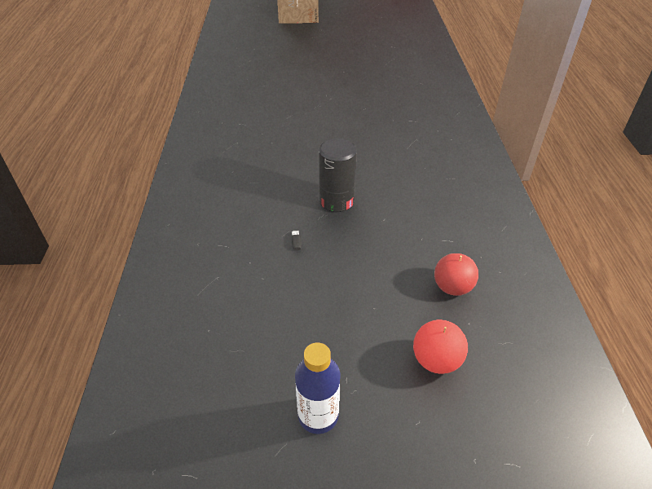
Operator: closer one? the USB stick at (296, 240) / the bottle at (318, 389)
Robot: the bottle
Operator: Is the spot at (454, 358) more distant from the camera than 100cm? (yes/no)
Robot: no
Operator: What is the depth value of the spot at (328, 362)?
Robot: 58.0cm
